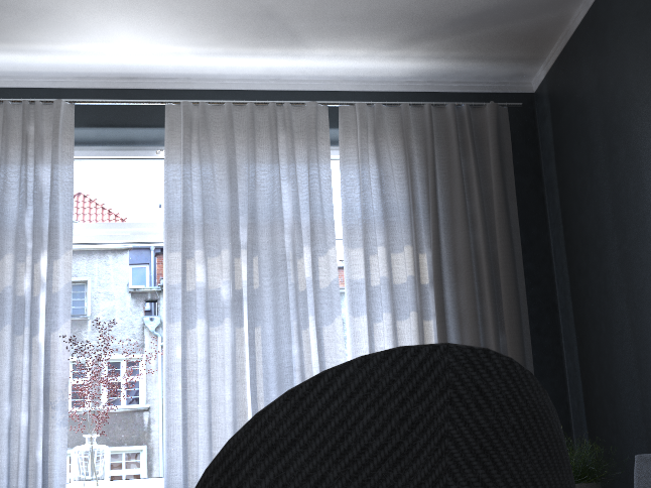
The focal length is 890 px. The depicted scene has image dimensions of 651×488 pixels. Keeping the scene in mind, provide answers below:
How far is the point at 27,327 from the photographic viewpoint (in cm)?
431

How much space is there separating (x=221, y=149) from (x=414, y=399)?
12.9ft

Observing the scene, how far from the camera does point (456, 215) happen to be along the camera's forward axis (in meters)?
4.65

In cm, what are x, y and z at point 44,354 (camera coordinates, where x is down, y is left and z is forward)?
(52, 130, 425)

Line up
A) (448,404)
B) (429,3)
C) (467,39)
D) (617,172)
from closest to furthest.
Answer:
1. (448,404)
2. (617,172)
3. (429,3)
4. (467,39)

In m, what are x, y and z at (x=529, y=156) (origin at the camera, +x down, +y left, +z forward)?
(-0.49, -1.15, 5.00)

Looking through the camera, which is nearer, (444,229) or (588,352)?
(588,352)

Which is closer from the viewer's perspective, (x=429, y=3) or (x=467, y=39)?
(x=429, y=3)

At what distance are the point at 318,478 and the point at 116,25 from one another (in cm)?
392

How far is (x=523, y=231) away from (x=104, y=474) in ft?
8.20

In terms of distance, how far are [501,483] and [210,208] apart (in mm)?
3741

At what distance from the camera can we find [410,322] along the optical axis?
4470mm

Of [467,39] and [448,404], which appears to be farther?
[467,39]

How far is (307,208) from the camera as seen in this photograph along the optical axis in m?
4.63

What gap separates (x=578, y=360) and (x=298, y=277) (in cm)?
149

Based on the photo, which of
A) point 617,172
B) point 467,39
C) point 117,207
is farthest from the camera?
point 117,207

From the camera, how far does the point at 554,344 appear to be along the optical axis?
15.4ft

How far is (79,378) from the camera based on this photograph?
15.3ft

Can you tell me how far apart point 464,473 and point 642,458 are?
244 cm

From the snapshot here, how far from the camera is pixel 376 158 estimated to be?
15.5ft

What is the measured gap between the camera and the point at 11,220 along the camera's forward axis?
176 inches

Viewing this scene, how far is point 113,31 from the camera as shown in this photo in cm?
447

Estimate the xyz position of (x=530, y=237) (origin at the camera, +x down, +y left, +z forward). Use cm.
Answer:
(-4, -113, 485)
